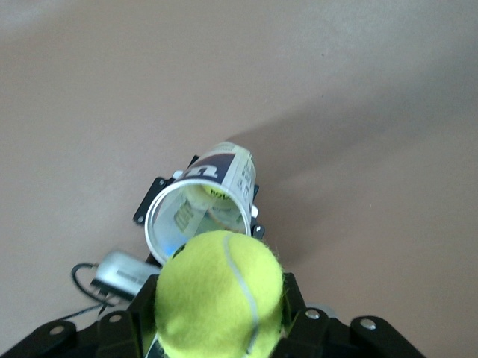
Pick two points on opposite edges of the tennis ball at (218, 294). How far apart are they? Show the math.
Real span ≈ 5.8 cm
Edges: (155, 294), (283, 294)
Span in the image = 283 - 155 = 128 px
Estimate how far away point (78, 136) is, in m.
0.406
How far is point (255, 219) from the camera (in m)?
0.291
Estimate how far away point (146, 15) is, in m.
0.361
